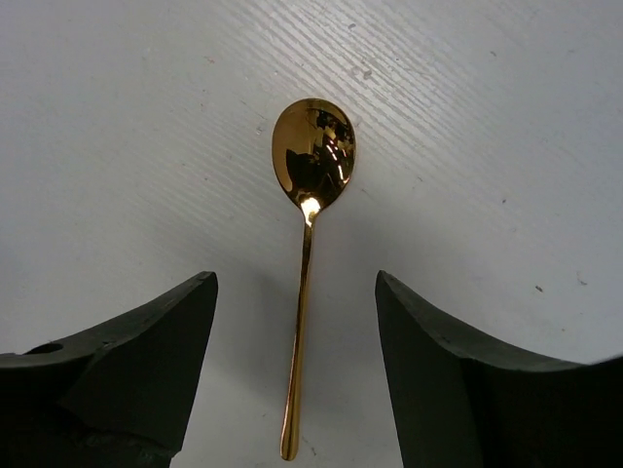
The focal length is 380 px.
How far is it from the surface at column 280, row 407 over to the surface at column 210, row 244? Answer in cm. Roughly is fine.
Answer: 11 centimeters
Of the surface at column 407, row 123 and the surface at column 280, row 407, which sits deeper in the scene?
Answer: The surface at column 280, row 407
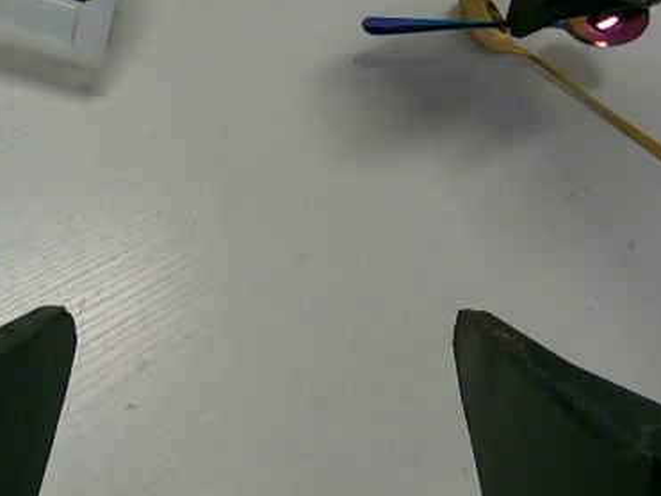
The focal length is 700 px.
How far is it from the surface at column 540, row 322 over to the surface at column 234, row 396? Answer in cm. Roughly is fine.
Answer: 19 centimeters
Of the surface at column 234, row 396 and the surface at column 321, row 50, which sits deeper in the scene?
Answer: The surface at column 321, row 50
